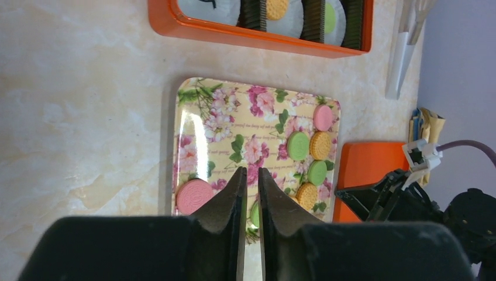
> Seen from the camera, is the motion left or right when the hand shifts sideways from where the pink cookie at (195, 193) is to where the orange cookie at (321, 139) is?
right
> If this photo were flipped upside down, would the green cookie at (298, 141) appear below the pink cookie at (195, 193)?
yes
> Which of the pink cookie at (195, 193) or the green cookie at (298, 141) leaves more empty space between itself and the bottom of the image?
the green cookie
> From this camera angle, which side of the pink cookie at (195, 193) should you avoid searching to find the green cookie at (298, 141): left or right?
left
